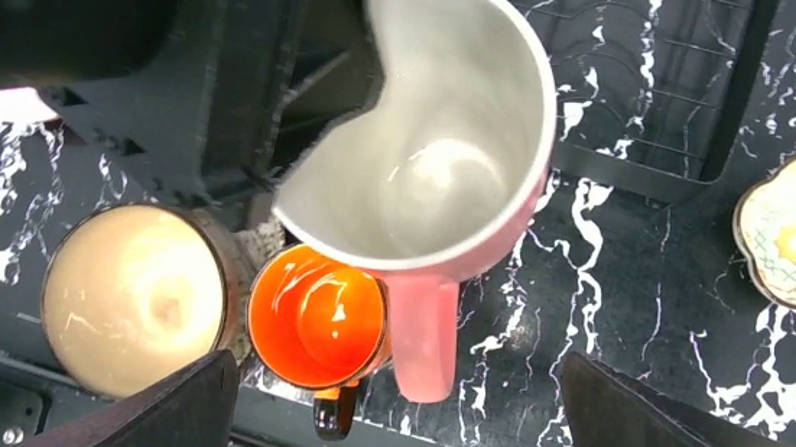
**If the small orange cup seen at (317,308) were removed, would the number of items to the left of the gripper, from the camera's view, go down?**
Yes.

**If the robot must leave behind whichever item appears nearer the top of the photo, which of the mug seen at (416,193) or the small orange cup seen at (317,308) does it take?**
The small orange cup.

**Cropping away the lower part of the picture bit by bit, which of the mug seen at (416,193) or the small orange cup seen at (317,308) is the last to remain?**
The mug.

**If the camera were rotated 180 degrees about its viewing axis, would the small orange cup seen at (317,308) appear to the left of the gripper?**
No.

